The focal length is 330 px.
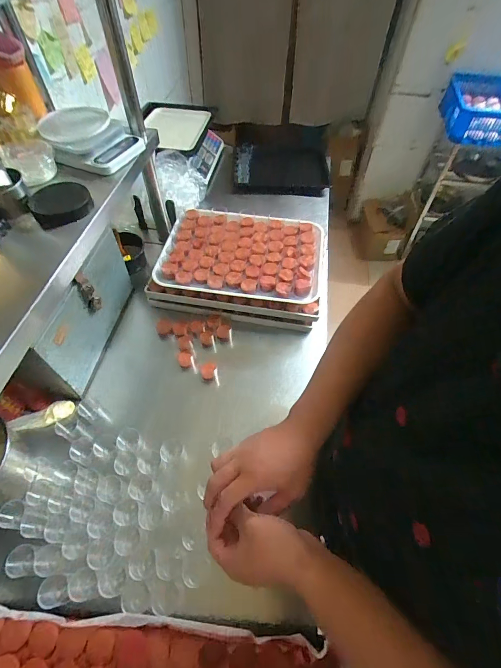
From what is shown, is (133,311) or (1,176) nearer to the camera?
(1,176)

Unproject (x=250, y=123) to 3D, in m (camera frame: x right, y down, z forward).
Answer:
(-0.002, -1.246, 1.937)

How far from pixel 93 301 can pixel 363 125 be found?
1924mm

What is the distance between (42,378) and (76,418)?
111 millimetres

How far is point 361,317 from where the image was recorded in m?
0.425

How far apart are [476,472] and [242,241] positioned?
0.749m

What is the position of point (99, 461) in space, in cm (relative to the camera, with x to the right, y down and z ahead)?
(-31.1, 26.4, 67.5)

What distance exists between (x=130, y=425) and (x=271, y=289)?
0.523 meters

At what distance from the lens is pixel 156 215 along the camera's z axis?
101.0cm

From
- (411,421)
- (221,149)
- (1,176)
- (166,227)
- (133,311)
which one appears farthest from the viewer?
(221,149)

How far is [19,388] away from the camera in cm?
68.9

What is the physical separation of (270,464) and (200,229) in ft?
2.276

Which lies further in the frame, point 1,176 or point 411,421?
point 1,176

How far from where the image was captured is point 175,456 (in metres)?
0.676

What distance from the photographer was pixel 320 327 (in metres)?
0.821

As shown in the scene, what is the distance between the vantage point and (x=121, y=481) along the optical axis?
63.4 centimetres

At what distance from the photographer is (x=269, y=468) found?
15.13 inches

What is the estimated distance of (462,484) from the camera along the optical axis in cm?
25.2

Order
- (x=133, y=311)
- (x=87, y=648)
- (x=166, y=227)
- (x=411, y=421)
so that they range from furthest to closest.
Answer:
(x=166, y=227), (x=133, y=311), (x=87, y=648), (x=411, y=421)

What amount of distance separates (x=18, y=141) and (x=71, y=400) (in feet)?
1.859

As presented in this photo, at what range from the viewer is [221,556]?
385 millimetres

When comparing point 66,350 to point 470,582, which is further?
point 66,350

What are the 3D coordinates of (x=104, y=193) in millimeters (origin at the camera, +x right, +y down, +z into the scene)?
(-335, -324, 753)
